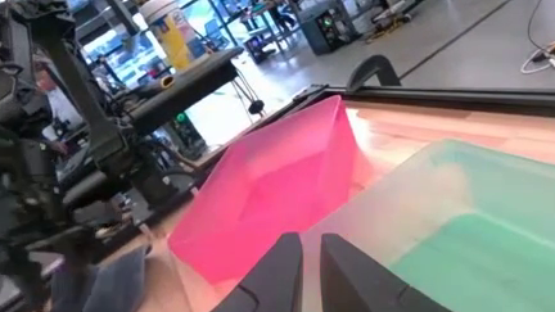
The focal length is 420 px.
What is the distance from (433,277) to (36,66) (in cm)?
62.6

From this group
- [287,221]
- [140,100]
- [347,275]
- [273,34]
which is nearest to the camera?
[347,275]

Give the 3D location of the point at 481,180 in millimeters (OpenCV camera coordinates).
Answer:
(152, 18, 310)

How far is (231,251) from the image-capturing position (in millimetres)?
417

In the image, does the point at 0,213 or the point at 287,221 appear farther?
the point at 0,213

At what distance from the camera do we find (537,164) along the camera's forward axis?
0.815ft

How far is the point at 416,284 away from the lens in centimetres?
31.0

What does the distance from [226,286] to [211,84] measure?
0.711m

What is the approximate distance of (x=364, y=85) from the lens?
2.384 ft

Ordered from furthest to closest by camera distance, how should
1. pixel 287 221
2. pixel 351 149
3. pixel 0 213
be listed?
1. pixel 351 149
2. pixel 0 213
3. pixel 287 221

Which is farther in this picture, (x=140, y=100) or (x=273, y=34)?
(x=273, y=34)

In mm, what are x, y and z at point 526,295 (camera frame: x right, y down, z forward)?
(157, 88, 257)

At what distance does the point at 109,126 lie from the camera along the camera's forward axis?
667 millimetres

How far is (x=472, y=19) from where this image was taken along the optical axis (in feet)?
10.810

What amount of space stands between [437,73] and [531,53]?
1.843 ft

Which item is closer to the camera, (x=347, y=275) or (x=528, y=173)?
(x=347, y=275)

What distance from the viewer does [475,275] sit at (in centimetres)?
29.0

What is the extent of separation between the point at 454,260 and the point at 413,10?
458.3cm

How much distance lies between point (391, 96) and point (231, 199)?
0.927 feet

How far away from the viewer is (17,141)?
18.89 inches

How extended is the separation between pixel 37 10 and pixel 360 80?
20.17 inches

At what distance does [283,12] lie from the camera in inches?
193.42

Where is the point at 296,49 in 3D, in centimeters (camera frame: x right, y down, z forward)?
(23.0, -131.5, 524.6)
